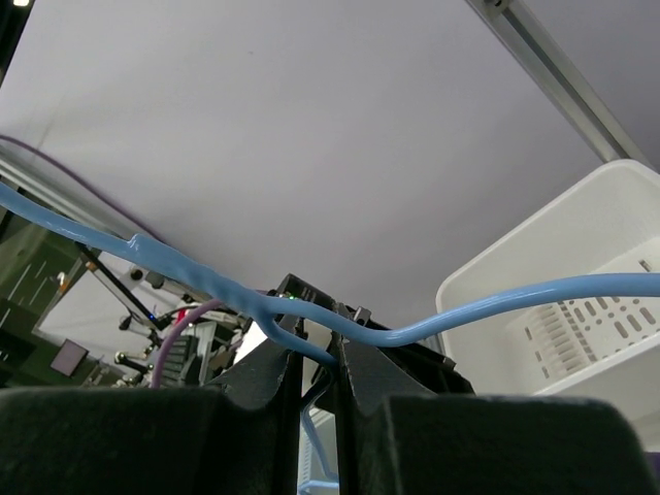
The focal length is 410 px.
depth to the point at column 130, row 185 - 763mm
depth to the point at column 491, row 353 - 684mm
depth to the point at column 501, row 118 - 653mm
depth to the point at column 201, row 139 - 707mm
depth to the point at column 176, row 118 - 689mm
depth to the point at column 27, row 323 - 3733mm
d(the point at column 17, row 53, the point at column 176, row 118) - 265mm
